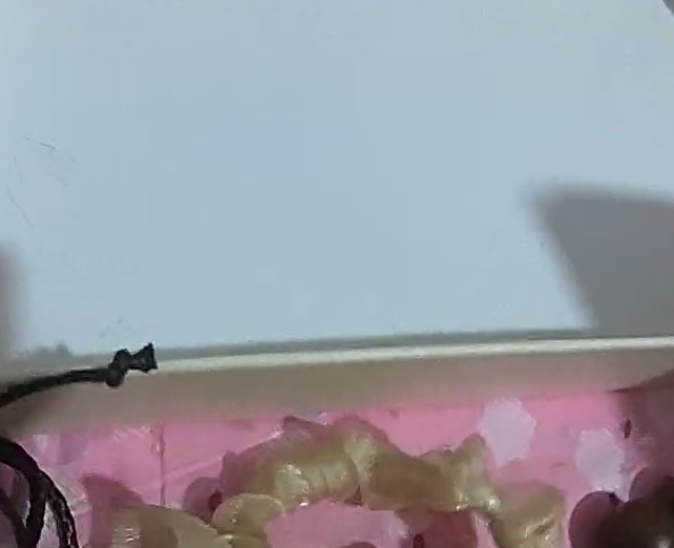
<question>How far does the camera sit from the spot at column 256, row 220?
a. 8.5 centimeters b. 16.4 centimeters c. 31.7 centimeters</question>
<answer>b</answer>
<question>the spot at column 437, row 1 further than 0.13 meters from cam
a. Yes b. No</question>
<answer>a</answer>
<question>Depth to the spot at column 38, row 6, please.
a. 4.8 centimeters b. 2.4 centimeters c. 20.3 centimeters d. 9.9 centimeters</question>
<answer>c</answer>
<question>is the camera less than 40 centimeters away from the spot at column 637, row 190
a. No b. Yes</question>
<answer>b</answer>
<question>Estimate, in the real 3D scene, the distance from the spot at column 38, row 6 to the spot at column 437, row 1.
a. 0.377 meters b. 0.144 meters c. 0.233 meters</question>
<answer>b</answer>
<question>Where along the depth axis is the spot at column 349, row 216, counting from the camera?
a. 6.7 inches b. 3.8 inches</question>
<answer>a</answer>
